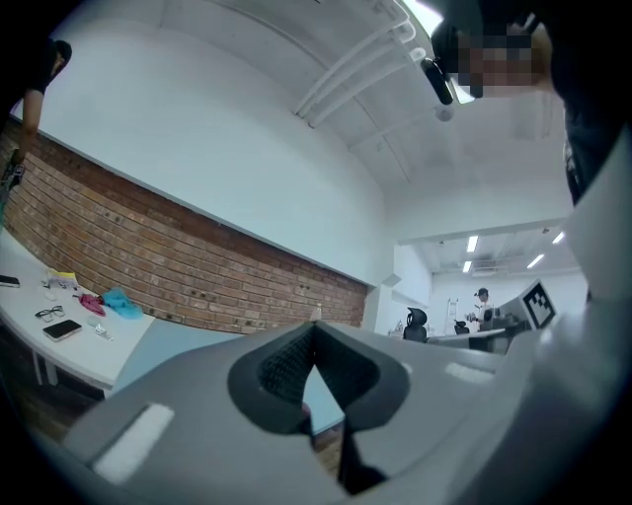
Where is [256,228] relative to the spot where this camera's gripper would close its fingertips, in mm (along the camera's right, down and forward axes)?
(-355, -209, 763)

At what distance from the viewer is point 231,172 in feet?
2.55

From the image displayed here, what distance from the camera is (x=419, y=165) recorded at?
1.80m

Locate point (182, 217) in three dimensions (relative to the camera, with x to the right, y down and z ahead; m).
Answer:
(-0.757, -0.210, 0.691)

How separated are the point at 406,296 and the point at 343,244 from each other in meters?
2.17

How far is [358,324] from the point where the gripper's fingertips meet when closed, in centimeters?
191.5

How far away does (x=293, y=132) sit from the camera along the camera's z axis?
3.661 ft

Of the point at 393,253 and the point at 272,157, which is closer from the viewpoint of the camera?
the point at 272,157

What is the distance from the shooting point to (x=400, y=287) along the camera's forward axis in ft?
7.82

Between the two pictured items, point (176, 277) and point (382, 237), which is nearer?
point (176, 277)

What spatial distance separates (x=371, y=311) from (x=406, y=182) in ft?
6.58

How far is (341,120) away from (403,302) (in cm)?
337.6

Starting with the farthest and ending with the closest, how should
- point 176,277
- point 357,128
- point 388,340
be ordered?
point 357,128
point 176,277
point 388,340

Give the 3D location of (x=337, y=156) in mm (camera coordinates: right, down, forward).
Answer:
(272, -1107, 1510)

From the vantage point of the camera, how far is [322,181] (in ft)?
4.26

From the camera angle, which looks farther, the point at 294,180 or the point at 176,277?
the point at 294,180

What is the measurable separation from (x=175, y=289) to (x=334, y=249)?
1.20 metres

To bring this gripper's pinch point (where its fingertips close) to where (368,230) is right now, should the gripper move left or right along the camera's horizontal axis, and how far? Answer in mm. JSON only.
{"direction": "right", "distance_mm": 682}

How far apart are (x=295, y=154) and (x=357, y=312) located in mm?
1813

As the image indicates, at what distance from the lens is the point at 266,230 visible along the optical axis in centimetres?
91.5

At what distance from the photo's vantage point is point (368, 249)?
1.74 m

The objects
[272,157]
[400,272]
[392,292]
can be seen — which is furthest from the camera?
[392,292]

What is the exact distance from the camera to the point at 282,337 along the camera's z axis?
85 millimetres

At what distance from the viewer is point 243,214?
0.82 m

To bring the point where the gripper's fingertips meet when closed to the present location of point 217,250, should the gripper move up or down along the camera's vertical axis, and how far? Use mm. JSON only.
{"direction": "up", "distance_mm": 76}

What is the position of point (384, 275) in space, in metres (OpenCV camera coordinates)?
(0.911, 0.281, 1.794)

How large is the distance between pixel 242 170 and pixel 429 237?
2.09 meters
